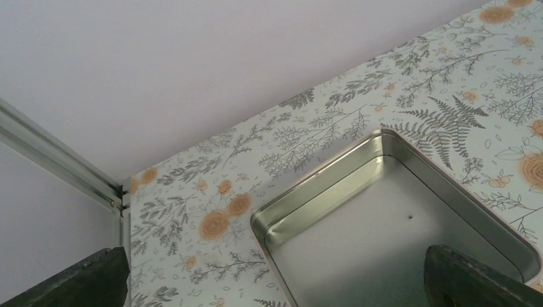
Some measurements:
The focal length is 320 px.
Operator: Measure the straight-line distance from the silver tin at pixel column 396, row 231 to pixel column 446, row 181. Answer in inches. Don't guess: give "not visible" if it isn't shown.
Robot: 2.8 inches.
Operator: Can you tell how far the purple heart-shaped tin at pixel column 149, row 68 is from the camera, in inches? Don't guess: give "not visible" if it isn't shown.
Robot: not visible
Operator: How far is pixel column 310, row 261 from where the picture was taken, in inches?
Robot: 13.2 inches.
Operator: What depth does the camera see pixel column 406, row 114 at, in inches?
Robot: 15.9 inches.
